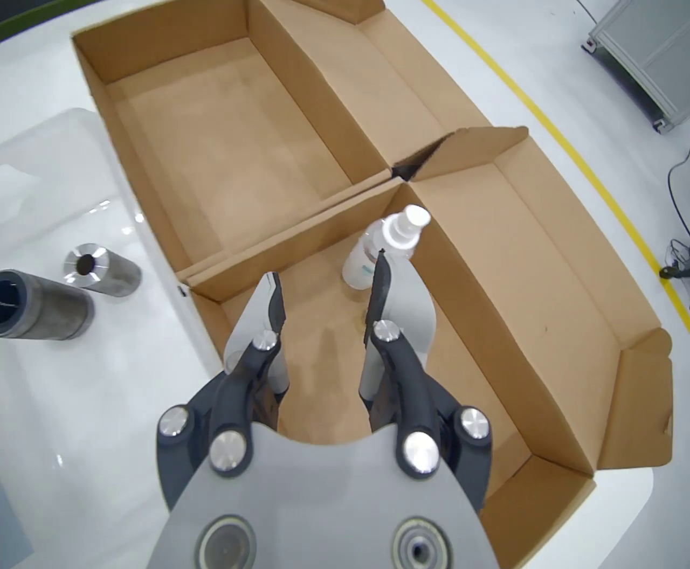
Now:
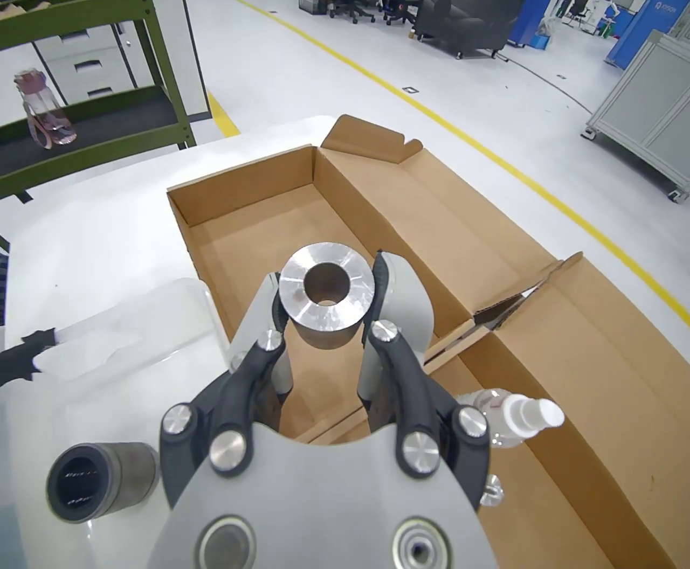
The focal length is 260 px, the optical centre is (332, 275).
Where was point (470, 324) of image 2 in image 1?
[387, 174]
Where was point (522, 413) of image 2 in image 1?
[397, 225]
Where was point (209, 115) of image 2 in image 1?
out of view
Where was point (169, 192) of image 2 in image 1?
[74, 36]
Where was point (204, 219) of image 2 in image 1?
[121, 74]
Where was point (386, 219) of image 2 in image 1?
[317, 67]
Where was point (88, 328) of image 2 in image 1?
out of view
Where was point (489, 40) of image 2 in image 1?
out of view
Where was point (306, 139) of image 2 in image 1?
out of view
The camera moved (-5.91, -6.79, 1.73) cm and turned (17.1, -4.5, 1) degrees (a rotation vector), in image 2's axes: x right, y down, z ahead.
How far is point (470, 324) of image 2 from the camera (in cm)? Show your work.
Match in image 1: (387, 174)
Lens distortion: small
With the camera's turn undone = (387, 174) rotated by (-17.1, 4.5, -1) degrees = (403, 254)
Shift in y = 254 - 324 = -70 px
Pixels from centre = 254 - 275 = -21 px
Depth = (focal length * move down - pixels from centre * move ahead) / shift = (260 * (-6.79) - (-21) * 1.73) / (-70) = (-1765.4 - (-36.33)) / (-70) = -1729.07 / (-70) = 24.7 cm
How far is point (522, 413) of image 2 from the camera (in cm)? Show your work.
Match in image 1: (397, 225)
Lens distortion: too large to triangulate
Estimated depth ≈ 14.7 cm
